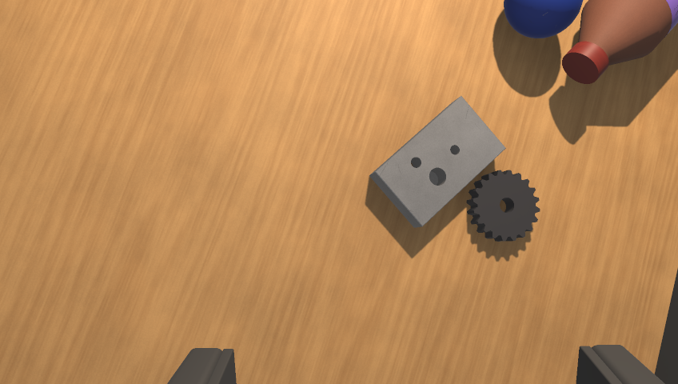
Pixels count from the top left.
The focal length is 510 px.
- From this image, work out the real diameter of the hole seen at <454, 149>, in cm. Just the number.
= 0.7
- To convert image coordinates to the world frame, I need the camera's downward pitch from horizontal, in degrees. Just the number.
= 78
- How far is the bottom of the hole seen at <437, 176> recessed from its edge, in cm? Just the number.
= 1.6
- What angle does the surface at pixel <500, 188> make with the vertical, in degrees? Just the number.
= 90
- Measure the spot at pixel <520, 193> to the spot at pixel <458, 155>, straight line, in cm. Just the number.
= 5.8
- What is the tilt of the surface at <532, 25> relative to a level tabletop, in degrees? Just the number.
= 78
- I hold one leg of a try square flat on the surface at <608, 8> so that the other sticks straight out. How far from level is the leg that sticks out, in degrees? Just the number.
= 36
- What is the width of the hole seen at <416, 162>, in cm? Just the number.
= 0.8
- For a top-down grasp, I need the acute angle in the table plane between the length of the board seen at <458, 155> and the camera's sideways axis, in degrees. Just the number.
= 42
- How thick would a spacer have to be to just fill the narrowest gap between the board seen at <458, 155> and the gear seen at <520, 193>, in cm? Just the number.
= 0.6
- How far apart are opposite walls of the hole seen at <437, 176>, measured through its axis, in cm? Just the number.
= 1.3
